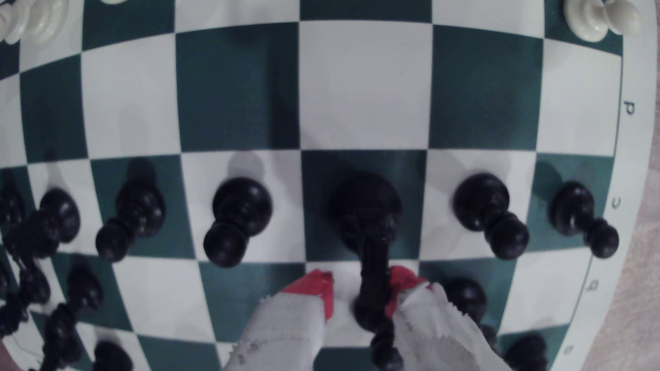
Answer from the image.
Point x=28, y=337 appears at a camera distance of 5.9 inches.
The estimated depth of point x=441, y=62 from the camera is 4.4 inches.
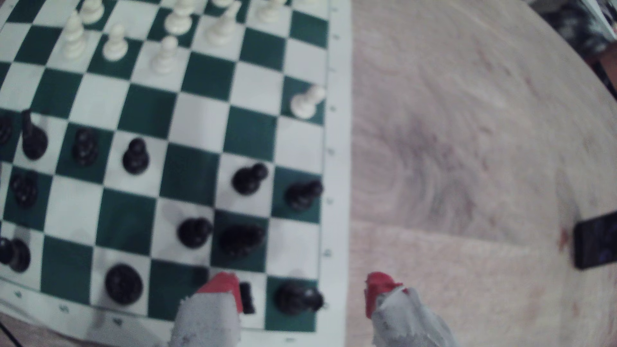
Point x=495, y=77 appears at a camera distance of 14.6 inches.
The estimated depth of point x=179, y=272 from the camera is 8.2 inches.
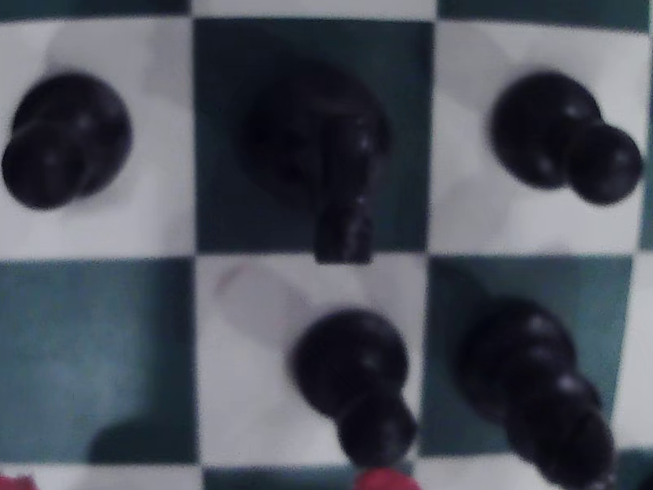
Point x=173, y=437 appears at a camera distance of 6.4 inches.
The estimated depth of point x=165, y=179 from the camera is 5.9 inches.
